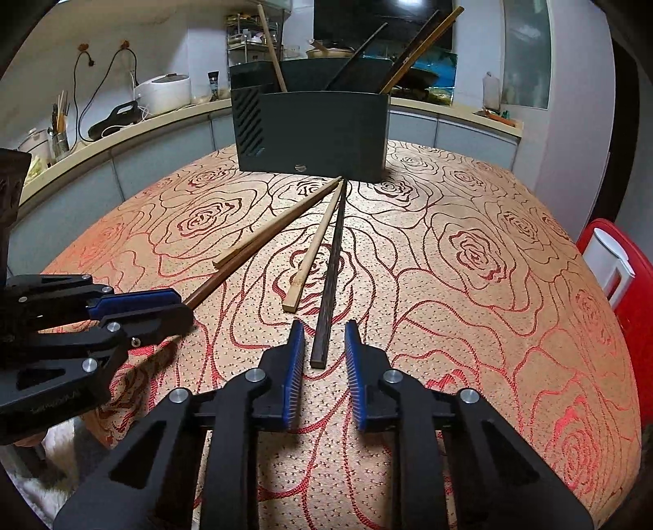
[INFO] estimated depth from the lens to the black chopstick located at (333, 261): 17.6cm
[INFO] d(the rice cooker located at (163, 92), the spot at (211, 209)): 104.8cm
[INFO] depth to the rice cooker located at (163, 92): 73.0cm
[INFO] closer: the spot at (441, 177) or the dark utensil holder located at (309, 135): The dark utensil holder located at (309, 135)
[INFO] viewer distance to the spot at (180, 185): 31.4cm
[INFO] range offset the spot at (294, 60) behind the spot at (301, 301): 9.8cm
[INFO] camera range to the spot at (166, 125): 60.1cm
